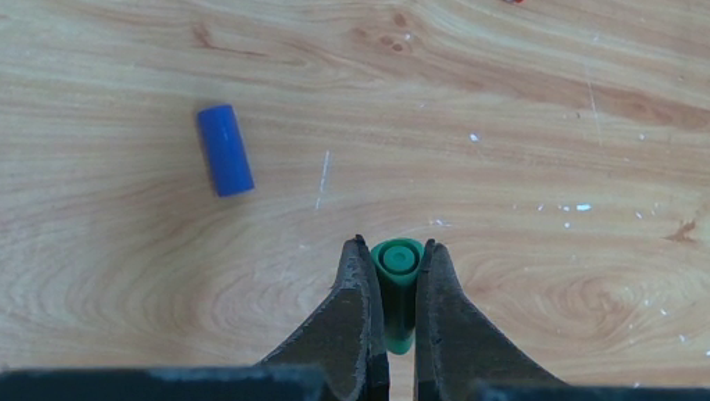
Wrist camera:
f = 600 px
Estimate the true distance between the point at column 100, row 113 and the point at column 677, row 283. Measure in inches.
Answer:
11.2 inches.
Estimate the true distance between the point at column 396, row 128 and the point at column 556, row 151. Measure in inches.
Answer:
3.3 inches.
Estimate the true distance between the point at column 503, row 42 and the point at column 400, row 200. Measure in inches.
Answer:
3.4 inches.
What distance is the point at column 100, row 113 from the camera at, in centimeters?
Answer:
20.0 centimeters.
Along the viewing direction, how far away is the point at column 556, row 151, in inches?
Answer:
10.8 inches.
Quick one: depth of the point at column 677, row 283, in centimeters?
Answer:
30.7 centimeters.
